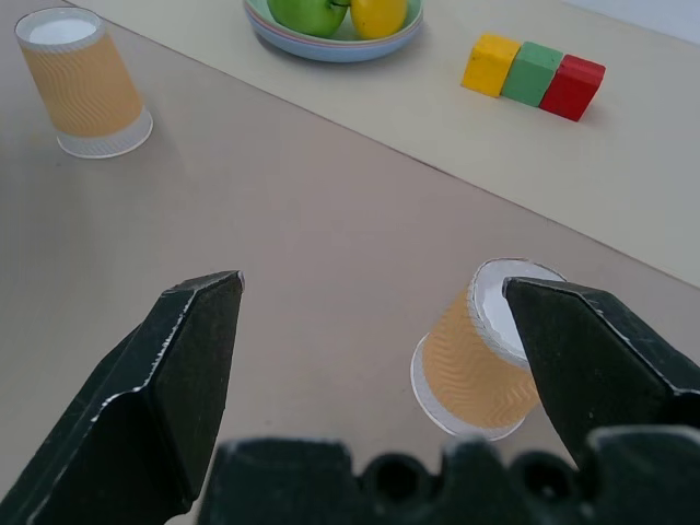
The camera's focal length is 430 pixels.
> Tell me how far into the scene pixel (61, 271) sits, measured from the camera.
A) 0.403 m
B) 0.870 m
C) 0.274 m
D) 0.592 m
C
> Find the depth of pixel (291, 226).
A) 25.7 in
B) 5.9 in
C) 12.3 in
C
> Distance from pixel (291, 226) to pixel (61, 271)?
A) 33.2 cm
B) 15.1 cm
B
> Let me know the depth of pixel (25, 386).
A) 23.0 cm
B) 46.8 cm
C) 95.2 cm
A
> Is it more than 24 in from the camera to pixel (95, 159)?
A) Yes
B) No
B
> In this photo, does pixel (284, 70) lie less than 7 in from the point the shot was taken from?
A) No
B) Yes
A
